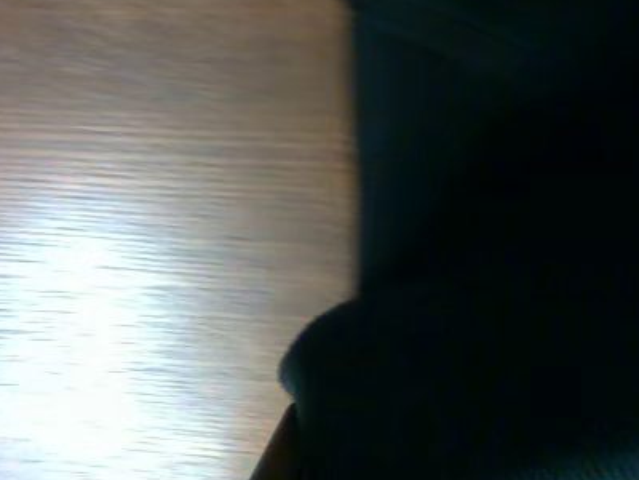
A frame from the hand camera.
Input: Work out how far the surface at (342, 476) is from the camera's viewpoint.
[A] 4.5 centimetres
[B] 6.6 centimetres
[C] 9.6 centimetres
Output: [B]
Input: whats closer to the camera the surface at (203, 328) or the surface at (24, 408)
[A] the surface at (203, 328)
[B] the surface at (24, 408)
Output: [A]
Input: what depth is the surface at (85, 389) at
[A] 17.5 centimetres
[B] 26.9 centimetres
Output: [A]
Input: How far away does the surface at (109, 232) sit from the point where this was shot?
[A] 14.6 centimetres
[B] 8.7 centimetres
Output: [A]
